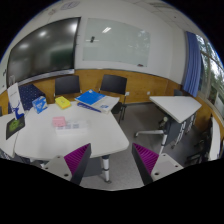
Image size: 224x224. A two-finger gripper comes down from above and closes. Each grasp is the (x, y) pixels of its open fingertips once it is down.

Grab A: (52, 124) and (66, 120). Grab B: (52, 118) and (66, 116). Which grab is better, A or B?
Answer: A

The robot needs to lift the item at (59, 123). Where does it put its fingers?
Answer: [[52, 124], [66, 121]]

